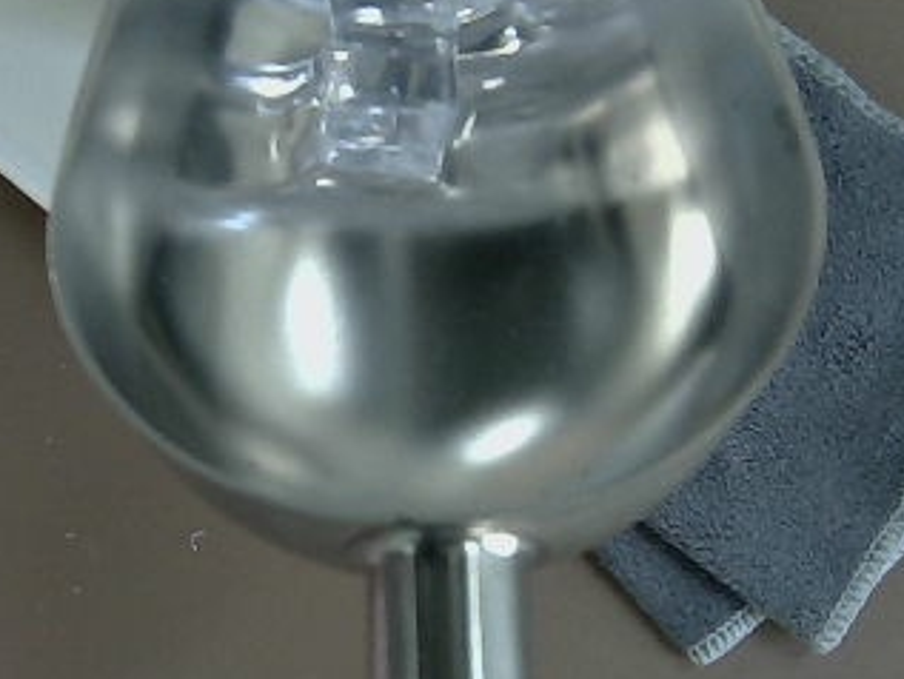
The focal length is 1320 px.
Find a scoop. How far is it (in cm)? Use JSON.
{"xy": [443, 372], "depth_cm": 11.8}
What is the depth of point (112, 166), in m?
0.133
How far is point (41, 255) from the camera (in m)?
0.353
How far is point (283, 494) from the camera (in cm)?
11.7
